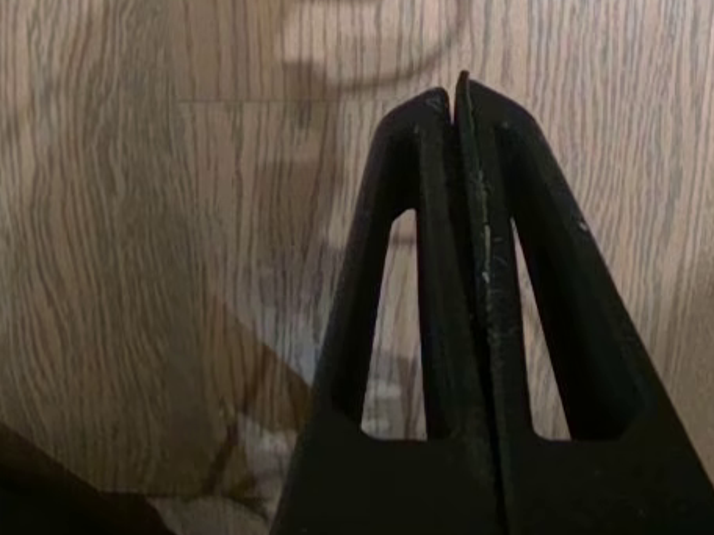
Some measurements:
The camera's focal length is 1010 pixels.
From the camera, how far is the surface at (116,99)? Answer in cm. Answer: Maybe 46.9 centimeters.
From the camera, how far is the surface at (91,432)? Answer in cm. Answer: Maybe 56.0 centimeters.
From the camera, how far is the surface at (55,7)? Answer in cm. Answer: Maybe 44.9 centimeters.
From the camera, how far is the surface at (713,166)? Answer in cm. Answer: Maybe 48.5 centimeters.
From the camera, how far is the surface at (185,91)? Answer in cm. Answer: Maybe 46.7 centimeters.
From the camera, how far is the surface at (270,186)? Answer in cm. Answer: Maybe 49.0 centimeters.
